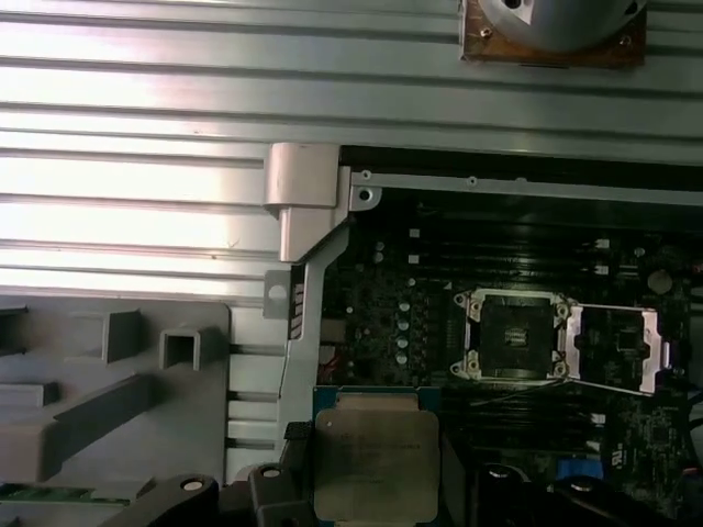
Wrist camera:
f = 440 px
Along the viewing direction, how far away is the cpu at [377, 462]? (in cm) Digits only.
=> 14.8
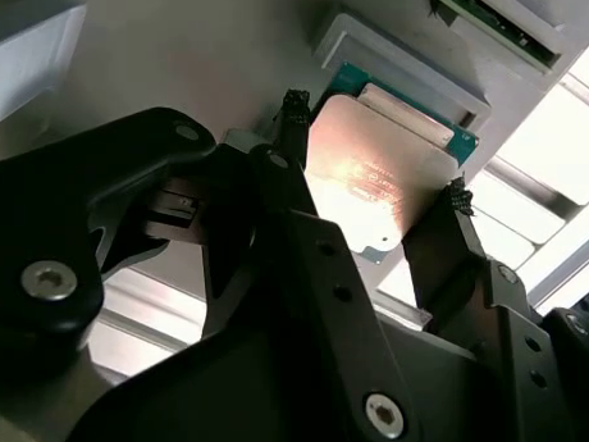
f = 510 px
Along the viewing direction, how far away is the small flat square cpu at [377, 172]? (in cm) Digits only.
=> 14.0
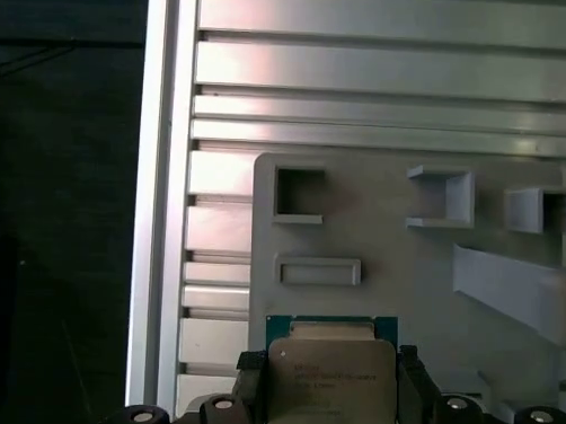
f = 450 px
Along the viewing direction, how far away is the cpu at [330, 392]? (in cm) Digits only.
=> 15.0
